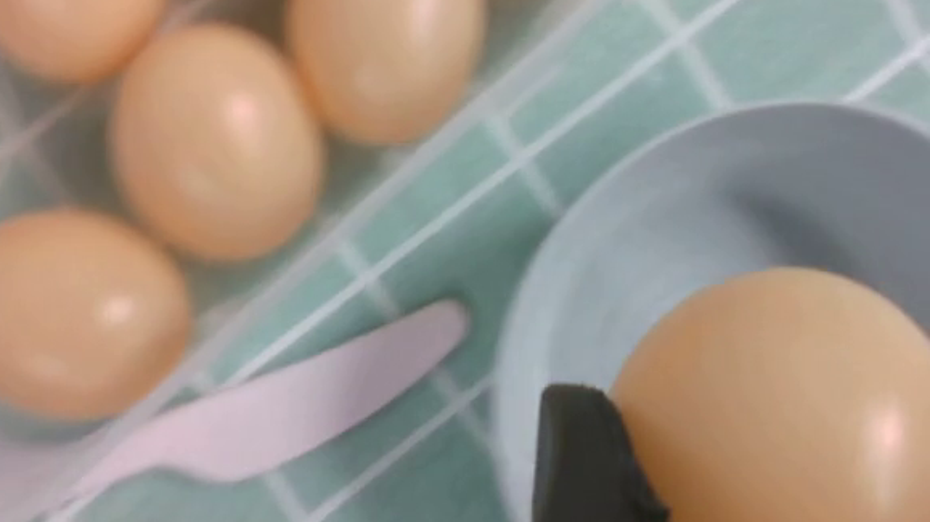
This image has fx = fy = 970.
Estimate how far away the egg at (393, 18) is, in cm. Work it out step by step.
Physical span ≈ 4.2 cm
Endpoints: (288, 18), (484, 18)
Apparent span = 484 - 288 = 196 px
Distance from the camera = focal length × physical span / apparent span = 970 × 4.2 / 196 = 20.8 cm
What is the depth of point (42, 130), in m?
0.235
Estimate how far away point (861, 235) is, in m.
0.233
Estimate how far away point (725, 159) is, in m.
0.226
